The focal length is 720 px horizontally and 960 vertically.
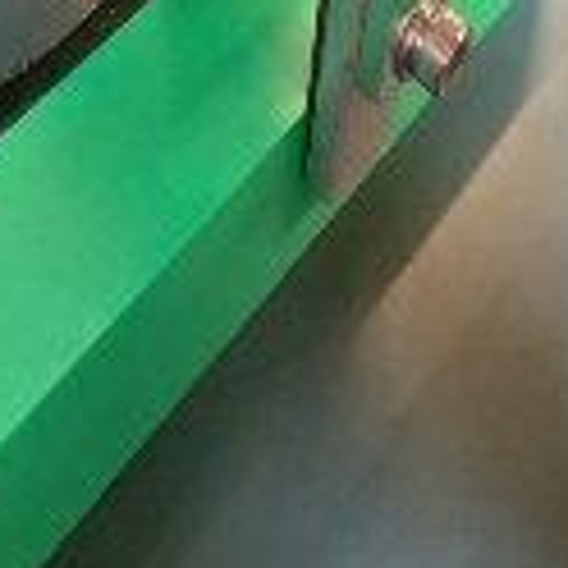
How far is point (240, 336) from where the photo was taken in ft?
0.49

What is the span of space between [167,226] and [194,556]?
47 millimetres

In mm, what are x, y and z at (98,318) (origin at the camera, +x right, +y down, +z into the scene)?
(-29, 4, 109)

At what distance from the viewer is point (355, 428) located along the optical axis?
144 mm

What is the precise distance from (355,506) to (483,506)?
2.4 cm

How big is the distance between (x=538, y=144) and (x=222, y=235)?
89 mm

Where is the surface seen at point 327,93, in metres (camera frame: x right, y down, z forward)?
(0.008, -0.027, 0.136)

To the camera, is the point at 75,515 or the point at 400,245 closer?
the point at 75,515

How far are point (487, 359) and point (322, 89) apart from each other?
5.4cm

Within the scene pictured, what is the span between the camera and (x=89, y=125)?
0.407 feet

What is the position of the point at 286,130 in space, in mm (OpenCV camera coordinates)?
(0, -20, 125)

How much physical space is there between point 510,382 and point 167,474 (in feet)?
0.23

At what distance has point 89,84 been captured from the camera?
0.13 m

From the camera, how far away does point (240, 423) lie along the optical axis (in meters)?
0.14

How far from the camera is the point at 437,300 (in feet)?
0.51

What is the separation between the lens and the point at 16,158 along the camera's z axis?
12.9cm

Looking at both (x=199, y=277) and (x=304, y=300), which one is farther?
(x=304, y=300)

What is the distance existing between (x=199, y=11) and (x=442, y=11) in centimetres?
5.0

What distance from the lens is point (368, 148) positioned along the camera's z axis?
143mm

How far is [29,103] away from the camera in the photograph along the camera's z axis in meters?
0.17

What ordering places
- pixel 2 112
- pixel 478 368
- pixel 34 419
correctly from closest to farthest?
pixel 34 419
pixel 478 368
pixel 2 112

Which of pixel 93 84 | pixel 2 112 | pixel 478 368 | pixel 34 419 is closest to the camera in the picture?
pixel 34 419

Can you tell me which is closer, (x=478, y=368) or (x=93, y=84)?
(x=93, y=84)
